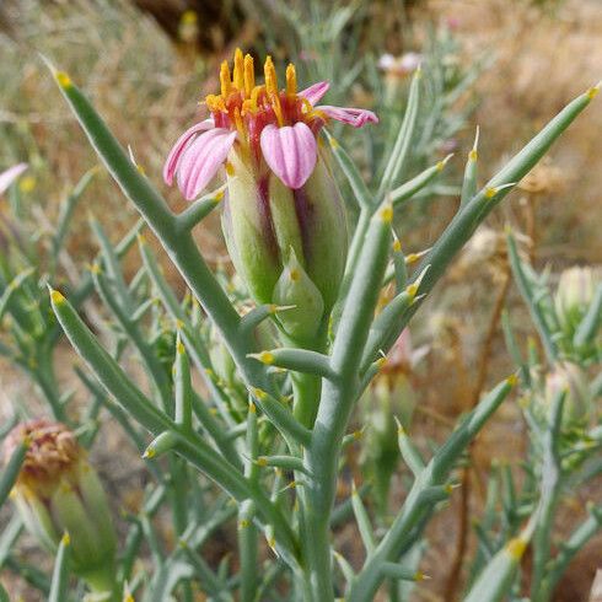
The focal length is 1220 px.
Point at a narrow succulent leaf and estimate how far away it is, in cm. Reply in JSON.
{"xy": [166, 230], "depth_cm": 10.3}
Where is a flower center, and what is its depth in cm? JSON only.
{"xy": [257, 101], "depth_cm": 11.5}
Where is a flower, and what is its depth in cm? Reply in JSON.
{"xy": [274, 188], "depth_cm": 11.2}
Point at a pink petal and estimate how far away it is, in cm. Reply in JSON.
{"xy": [203, 160], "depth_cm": 11.0}
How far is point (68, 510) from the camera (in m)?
0.16
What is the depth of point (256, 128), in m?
0.11
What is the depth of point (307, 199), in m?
0.11
